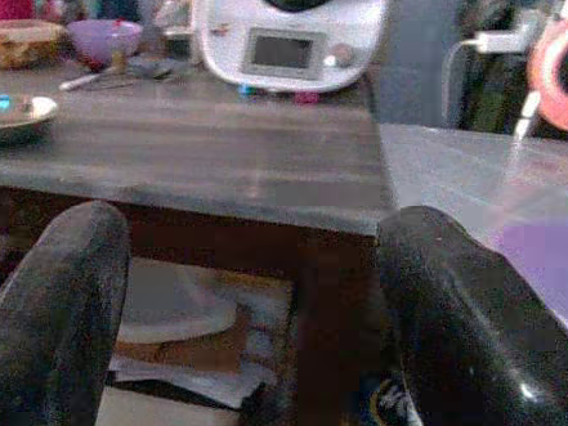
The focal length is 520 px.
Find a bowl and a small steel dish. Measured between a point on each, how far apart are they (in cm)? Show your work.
Bowl: at (95, 37), depth ≈ 88.9 cm
Small steel dish: at (1, 128), depth ≈ 51.9 cm
Difference in the image plane ≈ 20.4 cm
Depth difference = 88.9 − 51.9 = 37.0 cm
Distance = √(difference in the image plane² + depth difference²) = √(20.4² + 37.0²) = 42.3 cm
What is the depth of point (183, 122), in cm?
64.1
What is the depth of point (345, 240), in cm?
43.8
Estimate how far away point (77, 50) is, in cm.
92.0
